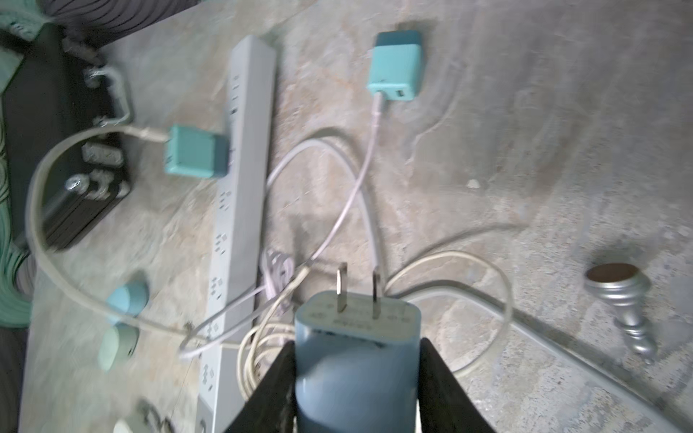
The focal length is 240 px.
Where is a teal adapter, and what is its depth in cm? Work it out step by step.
Pixel: (398, 53)
Endpoints: (371, 60), (421, 67)
Apparent size = sqrt((421 - 371)**2 + (67 - 60)**2) = 50 px
Actual size ~ 4.3 cm
Depth = focal length * actual size / apparent size = 240 * 4.3 / 50 = 20.6 cm
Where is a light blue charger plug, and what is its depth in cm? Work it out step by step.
Pixel: (357, 352)
Endpoints: (296, 362), (418, 362)
Apparent size = 418 - 296 = 122 px
Actual size ~ 3.9 cm
Depth = focal length * actual size / apparent size = 240 * 3.9 / 122 = 7.7 cm
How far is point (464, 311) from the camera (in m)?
0.195
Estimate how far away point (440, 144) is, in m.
0.210
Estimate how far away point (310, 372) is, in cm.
7.8
